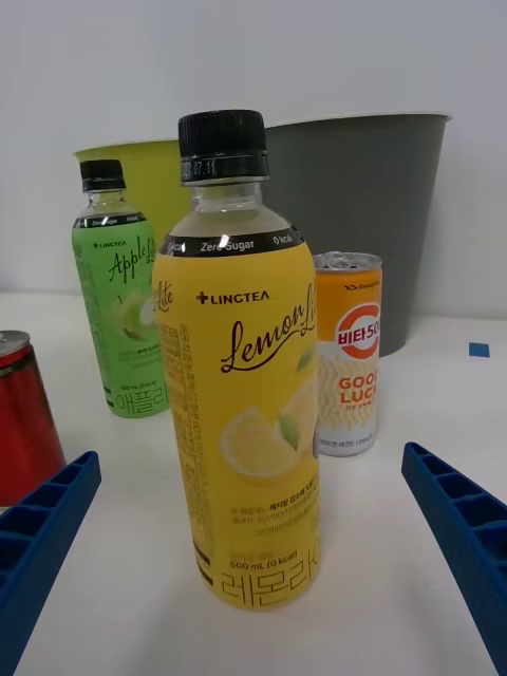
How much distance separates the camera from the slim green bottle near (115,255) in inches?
around 12.1 in
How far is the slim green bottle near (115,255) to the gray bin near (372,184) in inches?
around 8.8 in
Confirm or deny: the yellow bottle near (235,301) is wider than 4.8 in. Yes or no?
no
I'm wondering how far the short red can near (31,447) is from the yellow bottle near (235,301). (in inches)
around 7.8 in
